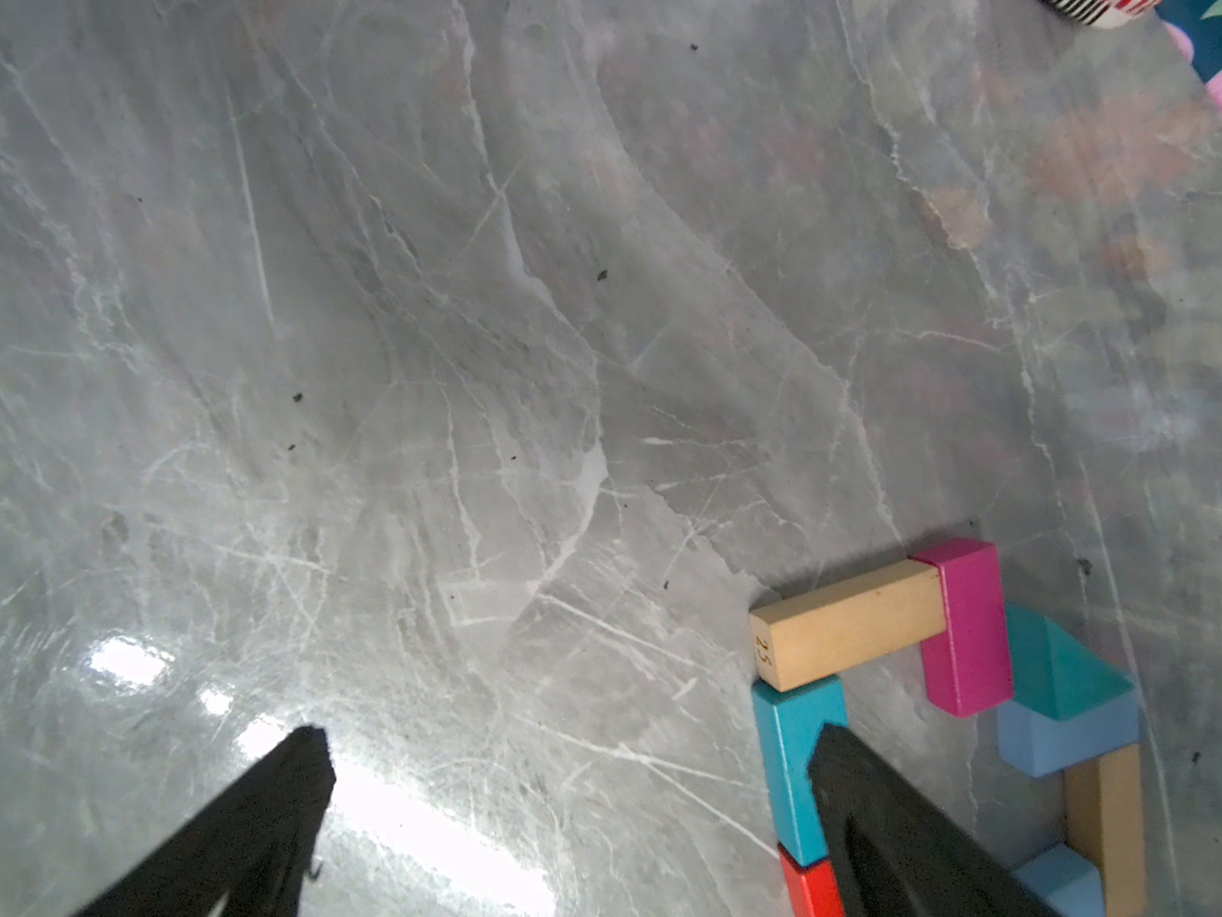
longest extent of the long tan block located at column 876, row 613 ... 3 in
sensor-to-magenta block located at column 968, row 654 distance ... 8 in
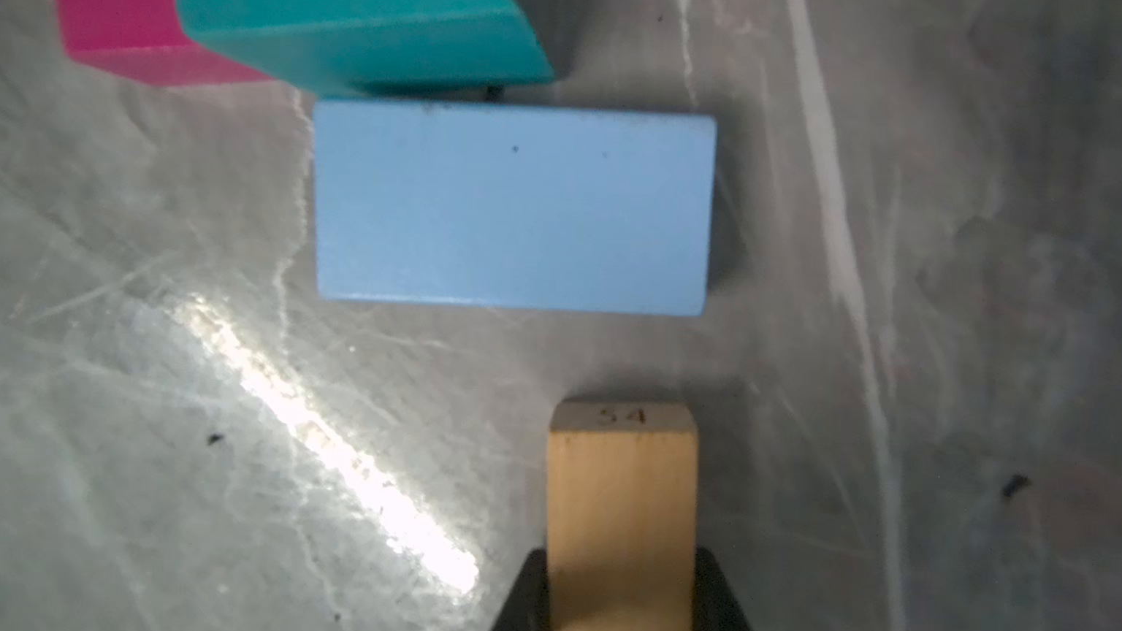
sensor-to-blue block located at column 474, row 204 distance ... 3 in
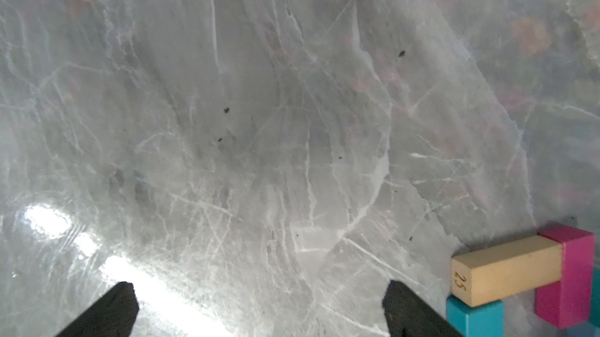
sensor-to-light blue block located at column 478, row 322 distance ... 6 in
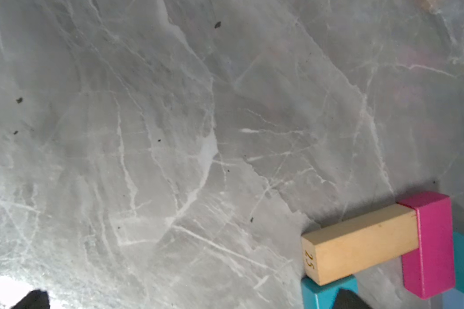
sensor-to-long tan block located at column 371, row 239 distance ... 7 in
